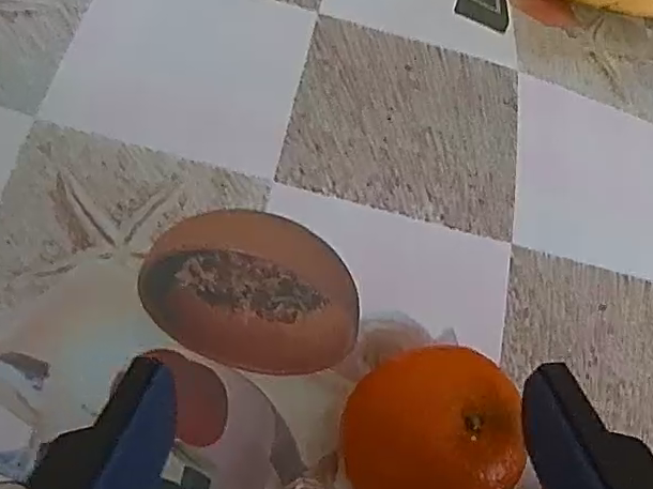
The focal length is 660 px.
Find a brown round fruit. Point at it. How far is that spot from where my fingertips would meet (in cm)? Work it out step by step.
Where the fingertips would meet: at (341, 366), depth ≈ 13.1 cm
Brown round fruit: at (245, 289), depth ≈ 15.6 cm
Ahead = object depth - fingertip depth = 15.6 - 13.1 = 2.5 cm
Right of the fingertips ≈ -2.3 cm
Down from the fingertips ≈ -1.2 cm
Distance = sqrt(ahead^2 + right^2 + down^2) = sqrt(2.5^2 + (-2.3)^2 + (-1.2)^2) = 3.6 cm
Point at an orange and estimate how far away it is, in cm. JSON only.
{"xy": [429, 433], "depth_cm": 11.8}
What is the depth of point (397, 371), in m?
0.128
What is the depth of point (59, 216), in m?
0.151
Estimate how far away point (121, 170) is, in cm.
16.1
